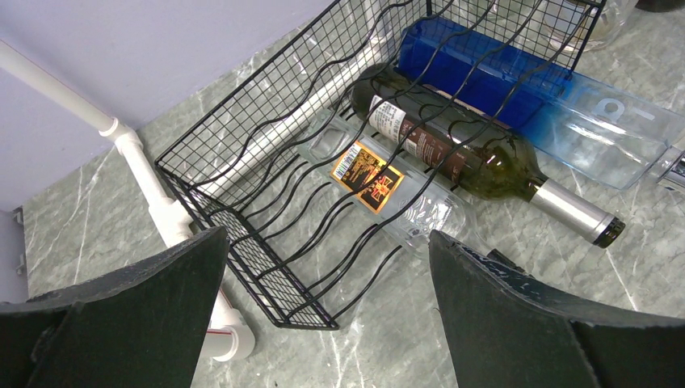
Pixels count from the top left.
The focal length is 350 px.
Between the flat-sided blue bottle at (522, 90) and the point at (39, 187), the nearer to the camera turns out to be the flat-sided blue bottle at (522, 90).
Of the point at (142, 187) and the green bottle at (468, 158), the camera is closer to the green bottle at (468, 158).
Depth-wise, the point at (68, 173) exceeds the point at (251, 307) by 16.4 cm.
The camera is separated from the point at (266, 217) by 44.1 cm.
The z-distance from the camera to the point at (585, 246) is 33.9 cm.
